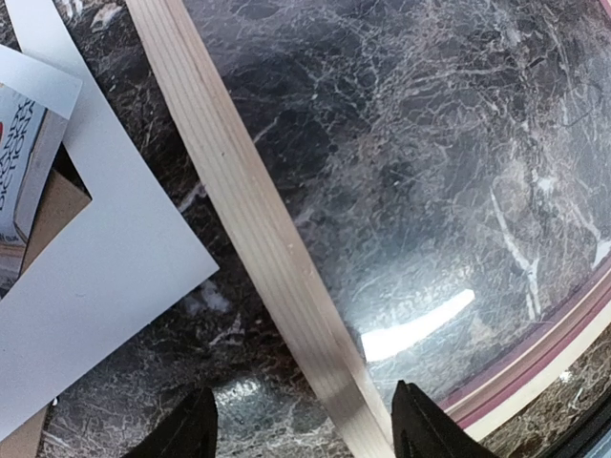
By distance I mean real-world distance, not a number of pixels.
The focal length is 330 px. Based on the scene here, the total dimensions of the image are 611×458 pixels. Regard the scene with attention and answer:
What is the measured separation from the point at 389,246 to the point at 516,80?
0.360ft

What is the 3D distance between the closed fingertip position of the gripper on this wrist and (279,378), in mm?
31

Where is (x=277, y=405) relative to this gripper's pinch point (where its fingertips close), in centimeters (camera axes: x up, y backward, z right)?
(-1.8, -3.0, -1.1)

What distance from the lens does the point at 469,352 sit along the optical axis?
0.420 feet

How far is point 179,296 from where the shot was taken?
0.111m

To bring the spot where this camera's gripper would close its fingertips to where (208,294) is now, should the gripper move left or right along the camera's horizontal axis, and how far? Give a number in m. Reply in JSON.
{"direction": "left", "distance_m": 0.036}

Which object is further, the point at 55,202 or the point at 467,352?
the point at 467,352

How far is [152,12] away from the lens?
0.332ft

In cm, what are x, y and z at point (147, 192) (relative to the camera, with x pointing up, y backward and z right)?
(1.4, -11.0, -5.4)

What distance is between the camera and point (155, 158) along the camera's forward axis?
114 mm

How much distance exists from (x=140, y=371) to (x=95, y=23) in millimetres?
156

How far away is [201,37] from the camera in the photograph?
0.114m

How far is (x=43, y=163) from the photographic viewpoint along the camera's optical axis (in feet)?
0.334

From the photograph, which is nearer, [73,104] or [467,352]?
[73,104]

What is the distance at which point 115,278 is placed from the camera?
0.109m

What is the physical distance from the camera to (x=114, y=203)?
10.9 centimetres

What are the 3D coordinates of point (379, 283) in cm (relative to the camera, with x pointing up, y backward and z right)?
(-2.1, -12.3, 3.2)

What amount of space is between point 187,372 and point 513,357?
0.495 feet

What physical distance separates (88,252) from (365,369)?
11.7 centimetres

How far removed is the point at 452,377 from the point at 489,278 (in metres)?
0.048

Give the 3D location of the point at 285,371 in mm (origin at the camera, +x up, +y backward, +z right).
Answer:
(-56, -121, -4)

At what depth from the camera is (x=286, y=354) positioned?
0.121 metres

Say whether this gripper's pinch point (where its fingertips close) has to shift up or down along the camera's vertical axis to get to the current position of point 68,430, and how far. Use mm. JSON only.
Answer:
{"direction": "down", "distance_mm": 46}

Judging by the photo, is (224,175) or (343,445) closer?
(224,175)

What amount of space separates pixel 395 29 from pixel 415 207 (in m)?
0.079
